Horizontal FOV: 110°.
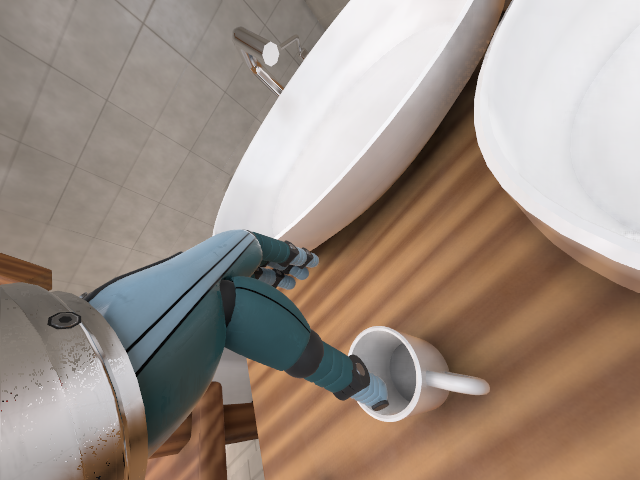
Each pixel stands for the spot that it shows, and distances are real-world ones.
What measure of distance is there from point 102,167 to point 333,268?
2450mm

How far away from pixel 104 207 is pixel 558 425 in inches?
112.48

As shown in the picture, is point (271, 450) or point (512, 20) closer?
point (512, 20)

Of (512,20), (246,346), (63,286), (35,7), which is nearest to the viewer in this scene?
(246,346)

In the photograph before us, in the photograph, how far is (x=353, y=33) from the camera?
1.755 ft

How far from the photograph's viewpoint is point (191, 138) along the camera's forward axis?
200.9 cm

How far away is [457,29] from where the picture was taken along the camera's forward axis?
228 mm

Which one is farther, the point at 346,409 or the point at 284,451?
the point at 284,451

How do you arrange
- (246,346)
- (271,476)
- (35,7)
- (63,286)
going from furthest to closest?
(63,286) → (35,7) → (271,476) → (246,346)

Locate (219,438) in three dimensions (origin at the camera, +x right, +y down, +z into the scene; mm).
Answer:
(-177, 350, 397)

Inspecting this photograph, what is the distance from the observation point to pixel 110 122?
5.757ft

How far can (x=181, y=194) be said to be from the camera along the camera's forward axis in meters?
2.22

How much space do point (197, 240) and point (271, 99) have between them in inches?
65.47

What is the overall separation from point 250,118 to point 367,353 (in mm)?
2354

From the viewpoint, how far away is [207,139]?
6.758ft

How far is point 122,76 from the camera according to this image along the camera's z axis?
165.1cm

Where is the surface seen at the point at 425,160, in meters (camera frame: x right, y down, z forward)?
(0.165, -0.124, 0.351)

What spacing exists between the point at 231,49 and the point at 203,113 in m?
0.54

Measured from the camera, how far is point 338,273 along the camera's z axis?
1.262ft

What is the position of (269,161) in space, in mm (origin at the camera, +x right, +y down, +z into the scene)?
(-144, -223, 641)

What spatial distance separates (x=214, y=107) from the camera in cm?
195.6

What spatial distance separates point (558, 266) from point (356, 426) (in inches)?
10.64

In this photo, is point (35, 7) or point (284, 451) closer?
point (284, 451)
